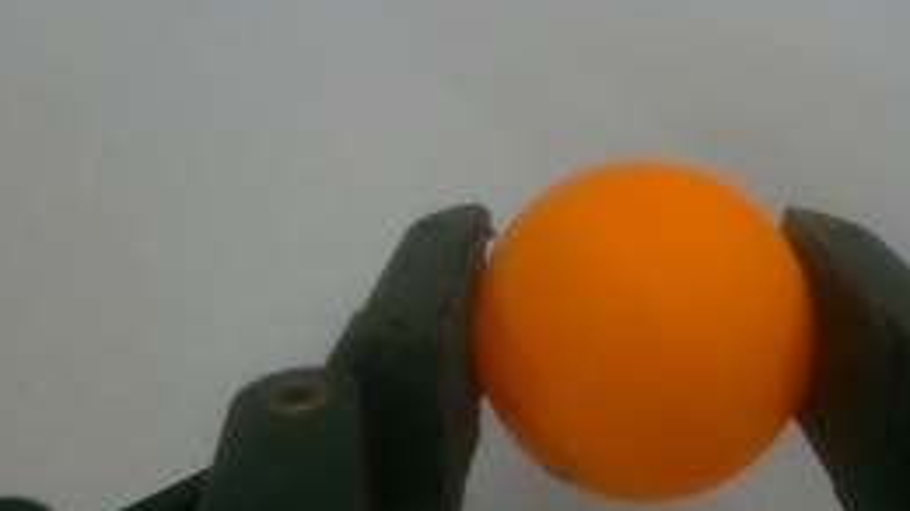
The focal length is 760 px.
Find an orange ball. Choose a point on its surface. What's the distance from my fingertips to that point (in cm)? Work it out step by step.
Where the fingertips would meet: at (622, 257), depth ≈ 11.2 cm
Orange ball: at (642, 334), depth ≈ 7.5 cm
Forward = object depth − fingertip depth = 7.5 − 11.2 = -3.7 cm
Right of the fingertips ≈ -0.1 cm
Down from the fingertips ≈ 0.5 cm
Total distance = √(forward² + right² + down²) = √((-3.7)² + (-0.1)² + 0.5²) = 3.7 cm
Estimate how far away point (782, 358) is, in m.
0.079
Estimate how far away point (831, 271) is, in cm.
8.2
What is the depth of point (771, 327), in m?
0.079
